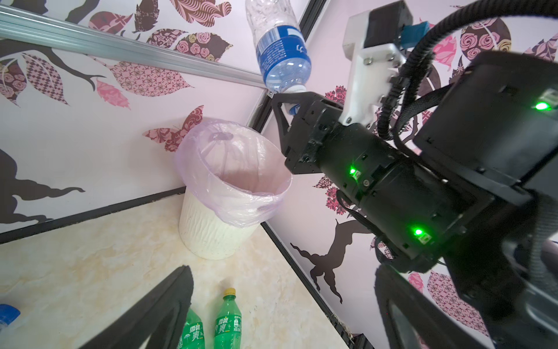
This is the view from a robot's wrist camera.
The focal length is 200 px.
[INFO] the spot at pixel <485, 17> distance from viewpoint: 0.10 metres
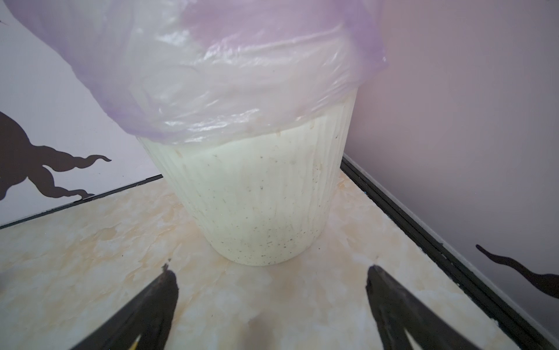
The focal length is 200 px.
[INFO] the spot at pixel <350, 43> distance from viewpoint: 0.10 metres
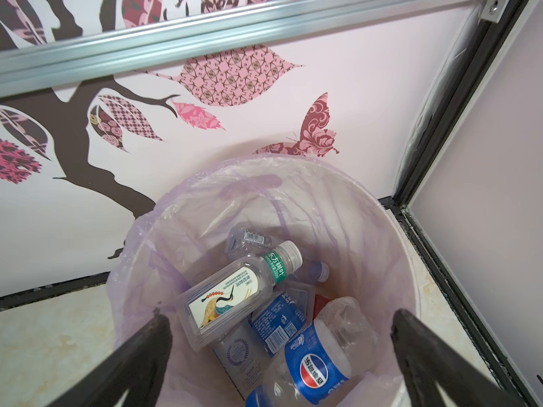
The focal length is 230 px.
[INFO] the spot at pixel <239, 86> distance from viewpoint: 0.33 metres
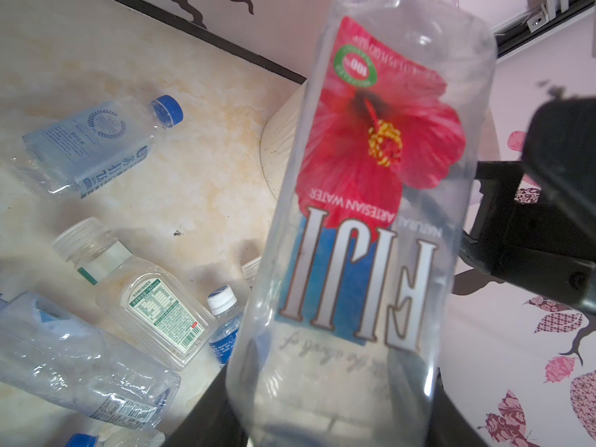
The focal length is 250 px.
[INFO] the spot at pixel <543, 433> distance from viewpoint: 0.53 metres
